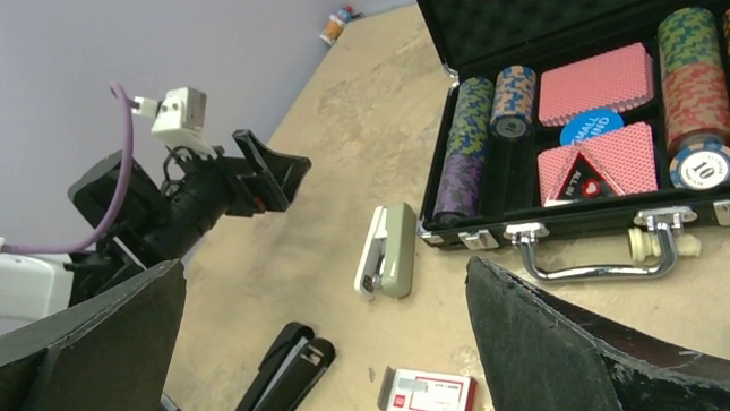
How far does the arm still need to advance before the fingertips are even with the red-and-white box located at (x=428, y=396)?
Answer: 7.5 centimetres
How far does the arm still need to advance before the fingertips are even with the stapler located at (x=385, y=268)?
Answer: 20.1 centimetres
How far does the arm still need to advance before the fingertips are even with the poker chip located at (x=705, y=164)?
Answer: 17.3 centimetres
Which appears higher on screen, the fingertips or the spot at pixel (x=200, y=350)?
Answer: the fingertips
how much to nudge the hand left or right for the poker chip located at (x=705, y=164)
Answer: 26.7 centimetres to the right
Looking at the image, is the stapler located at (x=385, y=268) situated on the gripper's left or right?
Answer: right
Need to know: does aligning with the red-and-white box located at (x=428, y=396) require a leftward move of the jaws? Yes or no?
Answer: no
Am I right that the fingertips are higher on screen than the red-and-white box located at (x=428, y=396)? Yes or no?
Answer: yes
